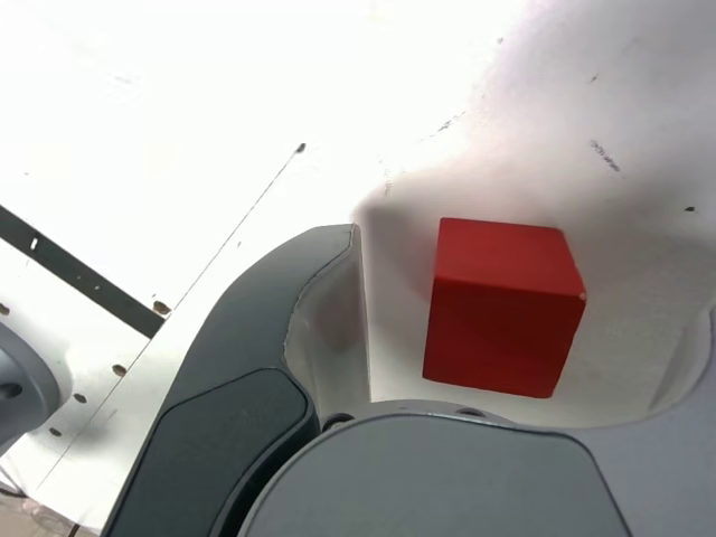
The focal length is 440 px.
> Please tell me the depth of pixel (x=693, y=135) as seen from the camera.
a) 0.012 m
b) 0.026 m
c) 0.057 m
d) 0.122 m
d
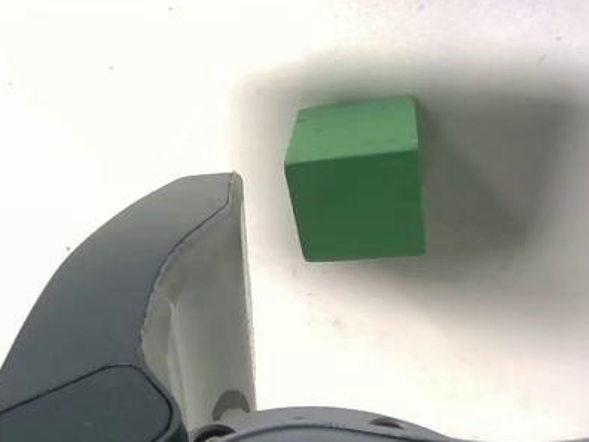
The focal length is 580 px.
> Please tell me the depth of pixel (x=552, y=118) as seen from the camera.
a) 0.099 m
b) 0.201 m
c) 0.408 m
b
